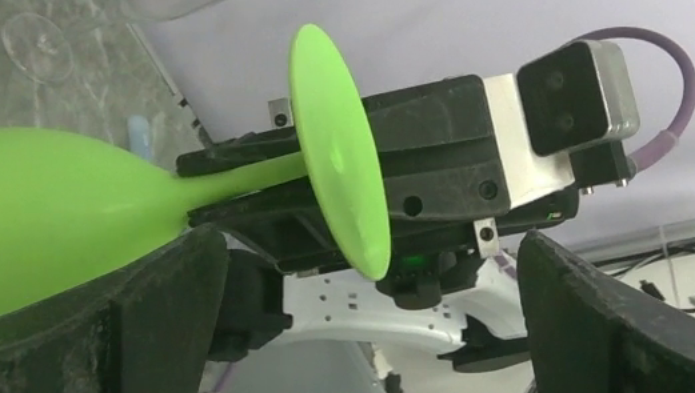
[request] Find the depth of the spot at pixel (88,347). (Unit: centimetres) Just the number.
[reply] 8.5
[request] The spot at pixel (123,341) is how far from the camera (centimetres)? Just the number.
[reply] 9.5
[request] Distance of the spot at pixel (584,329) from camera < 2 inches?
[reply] no
